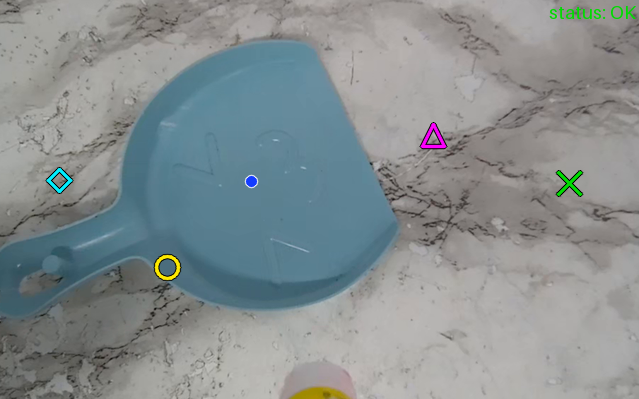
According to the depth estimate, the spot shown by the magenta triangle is 0.280 meters from the camera.
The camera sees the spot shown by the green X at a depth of 0.270 meters.
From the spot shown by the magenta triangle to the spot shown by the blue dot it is 0.107 meters.
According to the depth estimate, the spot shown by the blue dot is 0.274 meters from the camera.
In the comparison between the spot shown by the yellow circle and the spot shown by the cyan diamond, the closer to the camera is the spot shown by the yellow circle.
